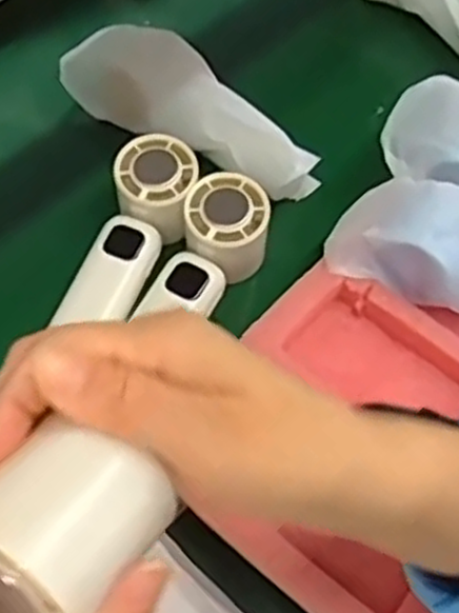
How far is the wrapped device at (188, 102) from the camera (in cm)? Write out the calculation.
Edge pixels: (59, 63), (318, 183)
Physical size ≈ 20.4 cm
Size in pixels = √((318 − 59)² + (183 − 63)²) = 285 px
Focal length ≈ 810 px
Distance from the camera = focal length × physical size ÷ size in pixels = 810 × 20.4 ÷ 285 = 58.0 cm
